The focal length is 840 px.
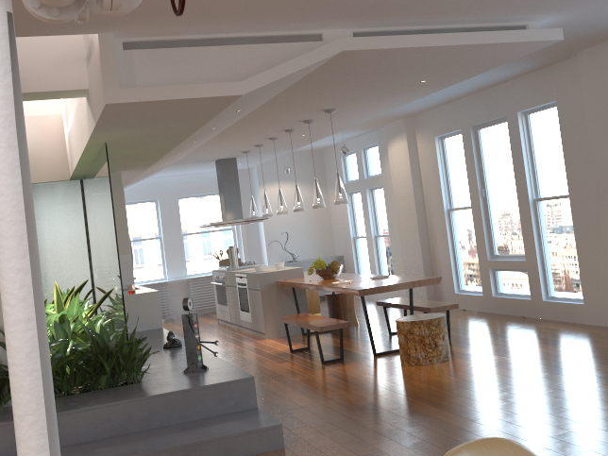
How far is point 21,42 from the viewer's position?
6.10 metres

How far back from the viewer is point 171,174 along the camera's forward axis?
575 inches

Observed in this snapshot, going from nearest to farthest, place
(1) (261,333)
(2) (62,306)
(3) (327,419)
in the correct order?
(3) (327,419)
(2) (62,306)
(1) (261,333)

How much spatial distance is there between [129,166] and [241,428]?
15.8 feet

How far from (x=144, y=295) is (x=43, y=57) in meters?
4.35

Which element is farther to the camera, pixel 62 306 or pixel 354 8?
pixel 62 306

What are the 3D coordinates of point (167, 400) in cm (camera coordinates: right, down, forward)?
(-91, 116, 574)

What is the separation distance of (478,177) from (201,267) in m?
6.66

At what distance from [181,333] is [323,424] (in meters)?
6.97

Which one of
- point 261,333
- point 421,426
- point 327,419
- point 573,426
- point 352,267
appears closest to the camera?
point 573,426

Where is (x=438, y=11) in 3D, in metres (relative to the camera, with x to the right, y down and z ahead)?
(0.92, -1.48, 5.62)

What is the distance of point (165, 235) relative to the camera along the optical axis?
49.8ft

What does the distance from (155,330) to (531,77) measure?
16.8 feet

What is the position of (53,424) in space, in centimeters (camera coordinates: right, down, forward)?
(-68, 53, 234)

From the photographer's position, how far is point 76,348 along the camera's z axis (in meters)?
6.31

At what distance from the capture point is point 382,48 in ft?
18.9

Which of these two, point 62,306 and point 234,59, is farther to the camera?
point 62,306

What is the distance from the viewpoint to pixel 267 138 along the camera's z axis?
35.0 ft

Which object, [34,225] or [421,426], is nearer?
[34,225]

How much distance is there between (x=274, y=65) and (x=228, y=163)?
7.26 m

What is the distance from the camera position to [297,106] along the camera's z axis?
8.09 metres

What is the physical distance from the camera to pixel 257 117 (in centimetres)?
857

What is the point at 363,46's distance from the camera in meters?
5.71
